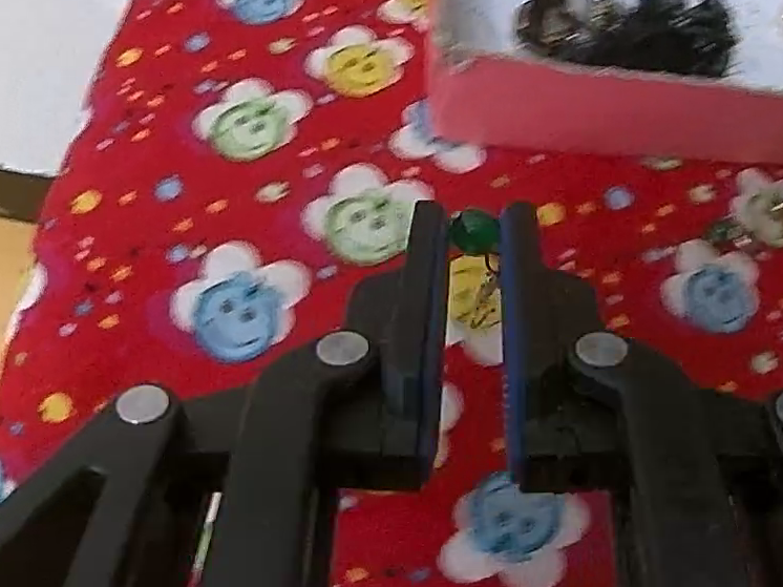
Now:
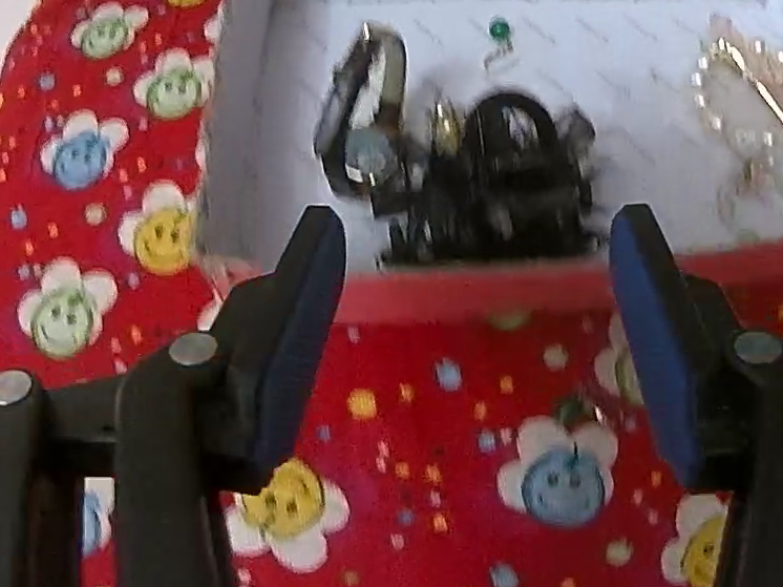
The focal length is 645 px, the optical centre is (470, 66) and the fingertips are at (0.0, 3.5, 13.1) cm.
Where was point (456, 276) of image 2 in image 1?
[655, 80]
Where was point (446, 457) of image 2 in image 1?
[621, 263]
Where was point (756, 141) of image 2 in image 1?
out of view
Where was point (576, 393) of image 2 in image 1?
[721, 224]
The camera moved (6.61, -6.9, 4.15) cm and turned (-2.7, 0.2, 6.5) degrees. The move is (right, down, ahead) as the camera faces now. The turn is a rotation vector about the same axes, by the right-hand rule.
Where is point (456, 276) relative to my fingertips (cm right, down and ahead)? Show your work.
Match in image 1: (655, 80)
Lens distortion: small
With the camera's turn undone = (655, 80) rotated by (2.7, -0.2, -6.5) degrees = (651, 29)
Parallax in y = 29 − 276 = -247 px
Pixels from centre = 29 − 66 = -37 px
Depth = (focal length × move down − pixels from centre × move ahead) / parallax = (645 × (-6.9) − (-37) × 4.15) / (-247) = (-4450.5 − (-153.55)) / (-247) = -4296.95 / (-247) = 17.4 cm
Right of the camera ≈ -0.4 cm
Down from the camera ≈ 5.9 cm
From the fingertips = (right, down, depth) − fingertips = (-0.4, 5.9, 17.4) − (0.0, 3.5, 13.1) = (-0.4, 2.4, 4.3) cm
Is that point where the fingertips would close? no
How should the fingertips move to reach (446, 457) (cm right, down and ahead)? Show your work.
Match in image 1: (621, 263)
Lens distortion: too large to triangulate
Depth ≈ 17.3 cm
Right of the camera ≈ -0.7 cm
Down from the camera ≈ 12.1 cm
From the fingertips = (right, down, depth) − fingertips = (-0.7, 12.1, 17.3) − (0.0, 3.5, 13.1) = (-0.7, 8.6, 4.2) cm
Is that point where the fingertips would close? no
